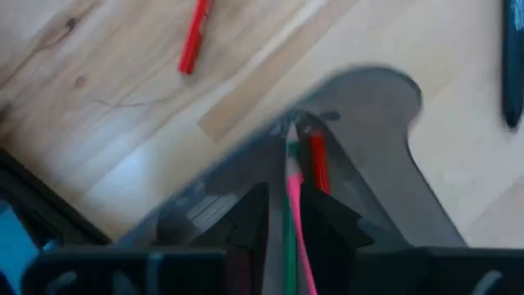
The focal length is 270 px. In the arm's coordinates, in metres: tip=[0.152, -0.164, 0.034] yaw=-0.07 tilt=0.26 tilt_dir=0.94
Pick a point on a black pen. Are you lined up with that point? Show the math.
Black pen: pixel (512, 13)
Where the gripper would land: (269, 170)
Gap right in the image ≈ 0.148 m
Gap up in the image ≈ 0.094 m
Image right, in the arm's axes = (cos(yaw), sin(yaw)) = (cos(-0.07), sin(-0.07)) = (0.998, -0.070)
Image up, in the arm's axes = (-sin(yaw), cos(yaw)) = (0.070, 0.998)
Move = gap right × image right + gap up × image up = 0.148 × (0.998, -0.070) + 0.094 × (0.070, 0.998) = (0.154, 0.083) m
New position = tip + move = (0.152, -0.164) + (0.154, 0.083) = (0.306, -0.081) m
Distance to move = √(0.154² + 0.083²) = 0.175 m
Lined up (within 0.02 m)? 0.175 ≥ 0.02, so no
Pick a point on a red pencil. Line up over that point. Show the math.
Red pencil: pixel (195, 34)
Where the gripper would land: (269, 170)
Gap right in the image ≈ -0.040 m
Gap up in the image ≈ 0.075 m
Image right, in the arm's axes = (cos(yaw), sin(yaw)) = (cos(-0.07), sin(-0.07)) = (0.998, -0.070)
Image up, in the arm's axes = (-sin(yaw), cos(yaw)) = (0.070, 0.998)
Move = gap right × image right + gap up × image up = -0.040 × (0.998, -0.070) + 0.075 × (0.070, 0.998) = (-0.035, 0.078) m
New position = tip + move = (0.152, -0.164) + (-0.035, 0.078) = (0.117, -0.086) m
Distance to move = √((-0.035)² + 0.078²) = 0.085 m
Already lined up (within 0.02 m)? 0.085 ≥ 0.02, so no
